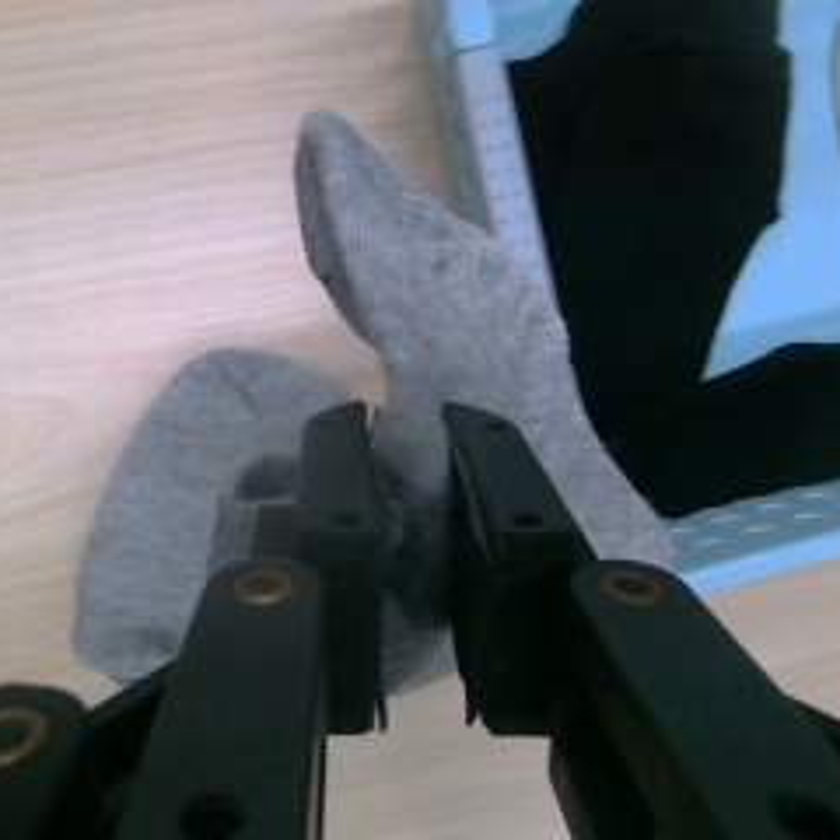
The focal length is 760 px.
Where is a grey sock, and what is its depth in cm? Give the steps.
Location: (204, 463)
Opposite edges: (89, 664), (278, 357)
Size in the image = sqrt((278 - 89)^2 + (664 - 357)^2) = 361 px
Physical size ≈ 11.7 cm
Depth = focal length * physical size / size in the image = 760 * 11.7 / 361 = 24.6 cm
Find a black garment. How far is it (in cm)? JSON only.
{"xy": [656, 96], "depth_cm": 25.3}
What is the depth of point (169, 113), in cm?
25.7
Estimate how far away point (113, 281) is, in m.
0.26
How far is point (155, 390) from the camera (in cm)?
25.9
